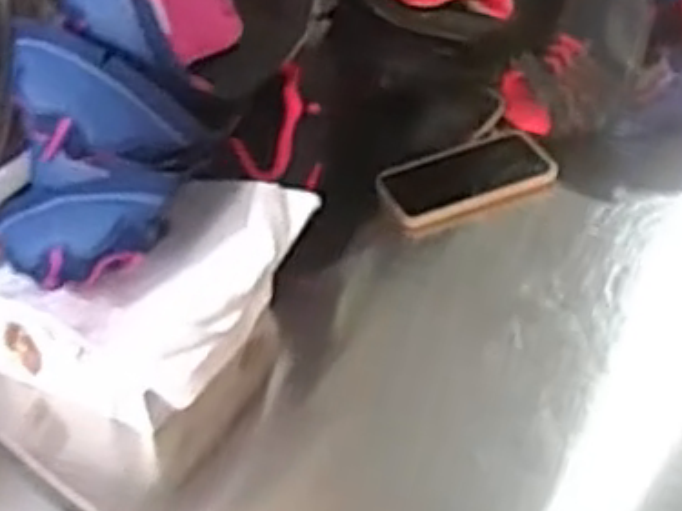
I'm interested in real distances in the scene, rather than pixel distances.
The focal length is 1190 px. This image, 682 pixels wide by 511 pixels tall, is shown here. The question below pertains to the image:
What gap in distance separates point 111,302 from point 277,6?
0.296 meters

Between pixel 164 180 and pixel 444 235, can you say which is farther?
pixel 444 235

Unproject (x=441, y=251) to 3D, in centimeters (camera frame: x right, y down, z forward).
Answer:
(9.6, -0.4, 114.7)

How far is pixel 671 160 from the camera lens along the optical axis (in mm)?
1123

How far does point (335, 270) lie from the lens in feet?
3.875

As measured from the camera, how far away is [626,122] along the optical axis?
1.146m

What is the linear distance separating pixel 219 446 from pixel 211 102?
0.293 meters

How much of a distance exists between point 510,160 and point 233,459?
39.3cm

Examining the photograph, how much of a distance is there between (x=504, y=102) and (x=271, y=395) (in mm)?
392

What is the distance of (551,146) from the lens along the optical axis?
115.4 cm

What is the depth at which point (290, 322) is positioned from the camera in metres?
1.149

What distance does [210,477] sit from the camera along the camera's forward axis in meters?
1.002

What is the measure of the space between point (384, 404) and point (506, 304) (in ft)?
0.505

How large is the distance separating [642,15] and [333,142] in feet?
1.081

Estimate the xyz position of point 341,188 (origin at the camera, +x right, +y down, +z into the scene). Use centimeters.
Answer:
(0.0, -6.5, 114.3)

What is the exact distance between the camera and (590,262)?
1112 mm

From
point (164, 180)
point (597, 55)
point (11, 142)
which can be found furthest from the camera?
point (597, 55)

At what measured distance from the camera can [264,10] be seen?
40.15 inches

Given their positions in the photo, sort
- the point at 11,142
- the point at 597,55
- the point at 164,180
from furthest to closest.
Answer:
the point at 597,55
the point at 11,142
the point at 164,180

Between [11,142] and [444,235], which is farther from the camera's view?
[444,235]

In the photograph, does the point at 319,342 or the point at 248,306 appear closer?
the point at 248,306

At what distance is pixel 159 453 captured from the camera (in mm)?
955

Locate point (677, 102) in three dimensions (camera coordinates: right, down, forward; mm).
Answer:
(320, -145, 1137)
